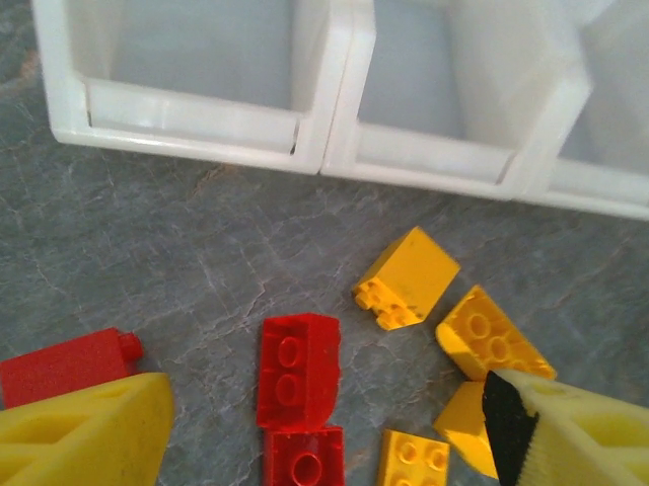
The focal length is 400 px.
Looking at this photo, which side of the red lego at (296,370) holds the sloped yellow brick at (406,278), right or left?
right
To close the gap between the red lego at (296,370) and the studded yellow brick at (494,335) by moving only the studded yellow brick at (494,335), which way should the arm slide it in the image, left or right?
left
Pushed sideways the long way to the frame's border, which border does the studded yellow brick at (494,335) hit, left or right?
left
